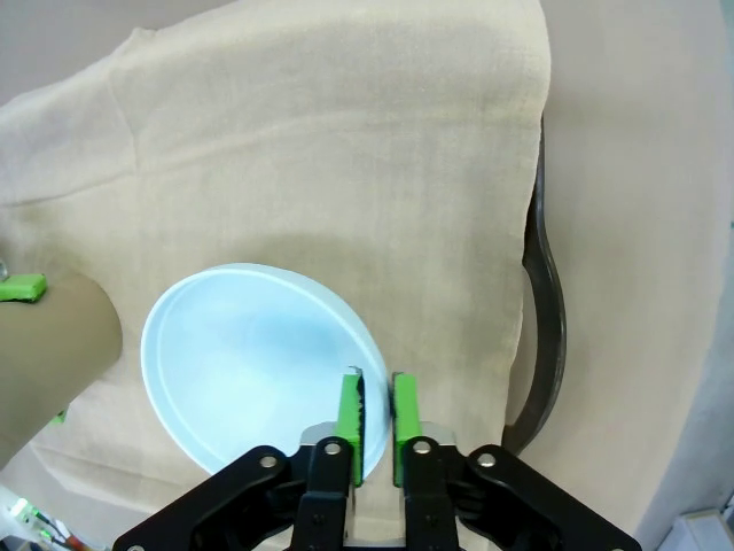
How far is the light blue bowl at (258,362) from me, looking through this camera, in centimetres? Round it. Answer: Roughly 18 cm
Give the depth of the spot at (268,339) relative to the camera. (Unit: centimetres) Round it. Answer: Roughly 17 cm
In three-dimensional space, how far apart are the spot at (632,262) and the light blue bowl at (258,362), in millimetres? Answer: Roughly 186 mm
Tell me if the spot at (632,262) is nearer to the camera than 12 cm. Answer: Nope
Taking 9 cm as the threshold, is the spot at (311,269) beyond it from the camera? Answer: Yep
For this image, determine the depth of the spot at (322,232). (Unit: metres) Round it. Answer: Roughly 0.19 m
